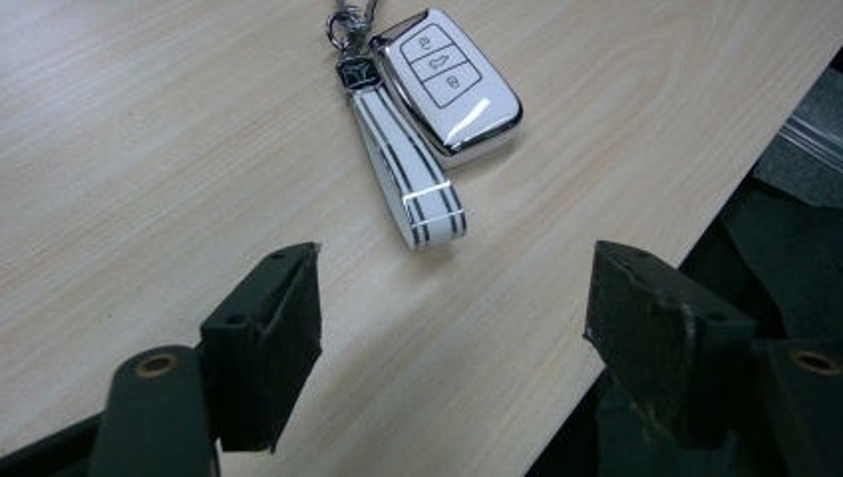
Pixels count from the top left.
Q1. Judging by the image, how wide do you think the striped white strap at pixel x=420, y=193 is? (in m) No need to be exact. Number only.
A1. 0.02

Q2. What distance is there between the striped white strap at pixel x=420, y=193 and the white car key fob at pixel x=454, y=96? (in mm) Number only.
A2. 46

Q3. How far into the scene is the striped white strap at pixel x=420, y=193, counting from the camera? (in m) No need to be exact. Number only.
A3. 0.13

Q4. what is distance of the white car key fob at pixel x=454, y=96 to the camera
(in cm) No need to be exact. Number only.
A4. 16

